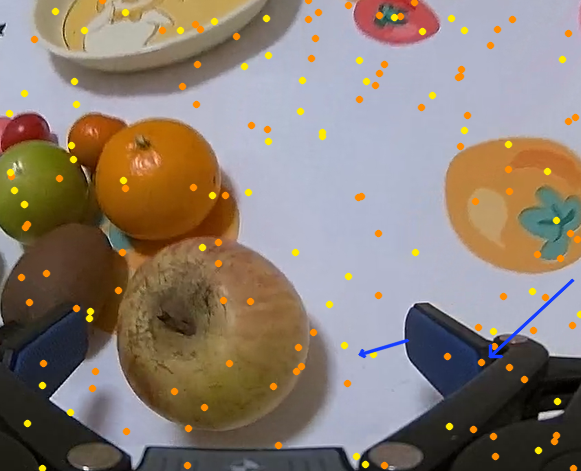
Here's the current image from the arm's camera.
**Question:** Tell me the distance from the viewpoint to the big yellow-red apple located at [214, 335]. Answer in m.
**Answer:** 0.166

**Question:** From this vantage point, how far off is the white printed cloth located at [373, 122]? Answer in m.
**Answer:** 0.279

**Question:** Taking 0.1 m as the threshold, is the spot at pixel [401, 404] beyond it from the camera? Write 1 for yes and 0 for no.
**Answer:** 1

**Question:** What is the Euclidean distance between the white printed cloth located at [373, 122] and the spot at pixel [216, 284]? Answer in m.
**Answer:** 0.152

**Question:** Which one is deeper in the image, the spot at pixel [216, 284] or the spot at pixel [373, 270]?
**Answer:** spot at pixel [373, 270]

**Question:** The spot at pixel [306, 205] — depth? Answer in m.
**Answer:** 0.257

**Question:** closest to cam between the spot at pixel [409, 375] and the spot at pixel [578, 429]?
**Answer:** spot at pixel [578, 429]

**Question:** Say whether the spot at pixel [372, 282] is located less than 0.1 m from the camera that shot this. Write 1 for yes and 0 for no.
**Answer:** 0

